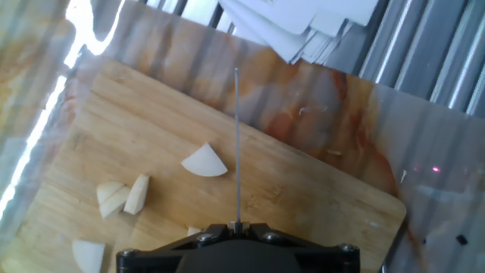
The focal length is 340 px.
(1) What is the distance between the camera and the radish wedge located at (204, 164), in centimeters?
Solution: approximately 33.2 cm
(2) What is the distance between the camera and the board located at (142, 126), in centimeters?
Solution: approximately 34.1 cm
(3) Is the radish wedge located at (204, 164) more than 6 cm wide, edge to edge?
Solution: nope
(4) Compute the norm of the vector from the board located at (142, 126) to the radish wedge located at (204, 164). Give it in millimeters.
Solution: approximately 74 mm
